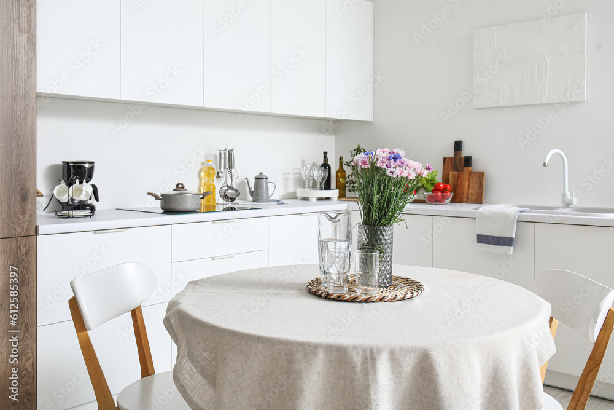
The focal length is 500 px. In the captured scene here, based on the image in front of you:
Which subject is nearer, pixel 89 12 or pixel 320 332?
pixel 320 332

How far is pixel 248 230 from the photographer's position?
297 cm

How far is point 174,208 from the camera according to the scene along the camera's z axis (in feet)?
8.98

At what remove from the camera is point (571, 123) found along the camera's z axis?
3.12 metres

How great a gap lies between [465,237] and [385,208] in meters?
1.73

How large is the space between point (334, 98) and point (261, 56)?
733 mm

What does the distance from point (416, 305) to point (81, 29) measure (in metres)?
2.13

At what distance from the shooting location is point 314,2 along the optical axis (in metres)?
3.63

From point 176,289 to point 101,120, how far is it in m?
1.10

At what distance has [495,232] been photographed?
9.39 ft

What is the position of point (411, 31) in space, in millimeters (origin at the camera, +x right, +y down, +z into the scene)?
(800, -1332, 3873)

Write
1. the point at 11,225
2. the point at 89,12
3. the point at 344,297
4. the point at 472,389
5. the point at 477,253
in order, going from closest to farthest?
the point at 472,389 → the point at 344,297 → the point at 11,225 → the point at 89,12 → the point at 477,253

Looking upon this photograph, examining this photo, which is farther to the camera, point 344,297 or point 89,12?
point 89,12

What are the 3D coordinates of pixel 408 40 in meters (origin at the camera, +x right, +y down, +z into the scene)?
(0.78, -1.26, 3.88)

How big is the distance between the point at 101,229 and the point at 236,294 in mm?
1145

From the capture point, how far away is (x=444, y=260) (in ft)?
10.4

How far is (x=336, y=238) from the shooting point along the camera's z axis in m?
1.47

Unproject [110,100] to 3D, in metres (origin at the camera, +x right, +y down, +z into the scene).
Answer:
(-1.08, -0.57, 2.77)

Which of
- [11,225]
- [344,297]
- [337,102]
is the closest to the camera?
[344,297]

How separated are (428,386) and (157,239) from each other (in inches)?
70.8

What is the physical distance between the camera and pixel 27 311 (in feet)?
6.84

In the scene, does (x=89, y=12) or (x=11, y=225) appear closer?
(x=11, y=225)

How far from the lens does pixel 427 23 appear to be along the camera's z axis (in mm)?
3770
